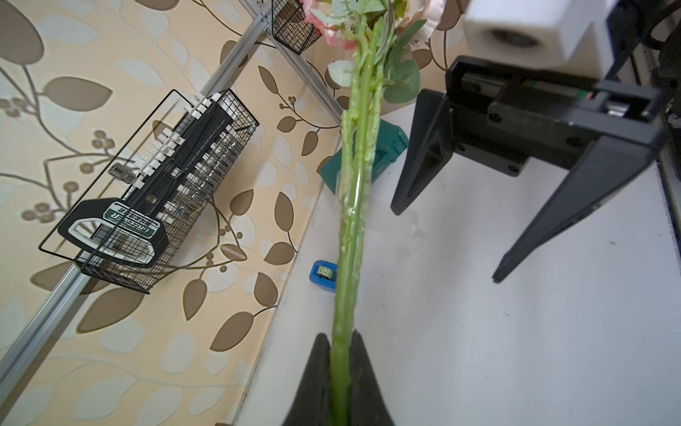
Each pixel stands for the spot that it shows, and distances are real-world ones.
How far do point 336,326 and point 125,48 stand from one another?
2.278 ft

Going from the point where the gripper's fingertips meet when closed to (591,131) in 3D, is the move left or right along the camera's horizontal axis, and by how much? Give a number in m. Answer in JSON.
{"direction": "right", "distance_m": 0.122}

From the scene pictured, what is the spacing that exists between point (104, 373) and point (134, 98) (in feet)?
1.677

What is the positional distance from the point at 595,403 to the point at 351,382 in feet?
1.211

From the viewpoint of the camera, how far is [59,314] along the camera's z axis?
1.316 ft

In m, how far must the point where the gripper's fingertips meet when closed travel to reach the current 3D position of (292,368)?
0.544

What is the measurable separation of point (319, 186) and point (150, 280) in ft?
1.726

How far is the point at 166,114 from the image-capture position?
1.741 feet

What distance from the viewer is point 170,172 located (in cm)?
41.6

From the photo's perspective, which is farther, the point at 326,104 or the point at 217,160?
the point at 326,104

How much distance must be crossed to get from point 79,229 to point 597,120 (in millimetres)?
575

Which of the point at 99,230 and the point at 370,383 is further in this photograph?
the point at 99,230

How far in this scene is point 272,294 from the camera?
0.695m

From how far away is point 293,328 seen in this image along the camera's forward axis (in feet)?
1.971

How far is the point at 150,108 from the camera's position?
513 mm

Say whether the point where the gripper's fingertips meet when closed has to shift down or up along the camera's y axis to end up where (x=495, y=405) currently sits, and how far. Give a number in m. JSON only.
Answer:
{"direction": "down", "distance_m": 0.186}

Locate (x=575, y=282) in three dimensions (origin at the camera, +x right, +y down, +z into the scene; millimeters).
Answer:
(316, 87, 317)

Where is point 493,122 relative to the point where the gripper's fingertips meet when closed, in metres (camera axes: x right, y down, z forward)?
(0.100, -0.106, 0.060)

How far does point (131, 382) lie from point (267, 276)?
1.098 feet

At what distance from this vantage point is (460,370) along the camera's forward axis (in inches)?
13.81

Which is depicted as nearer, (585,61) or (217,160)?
(585,61)

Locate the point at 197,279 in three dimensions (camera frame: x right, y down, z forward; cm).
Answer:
(-33.7, 14.8, 56.5)

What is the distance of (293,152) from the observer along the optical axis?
0.778m

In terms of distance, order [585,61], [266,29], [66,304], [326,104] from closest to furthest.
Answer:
[585,61]
[66,304]
[266,29]
[326,104]

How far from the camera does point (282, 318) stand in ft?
2.105

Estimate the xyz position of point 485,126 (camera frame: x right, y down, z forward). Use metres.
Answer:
(0.105, -0.058, 0.170)

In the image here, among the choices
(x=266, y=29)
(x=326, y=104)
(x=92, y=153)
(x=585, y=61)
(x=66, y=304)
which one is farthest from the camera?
(x=326, y=104)
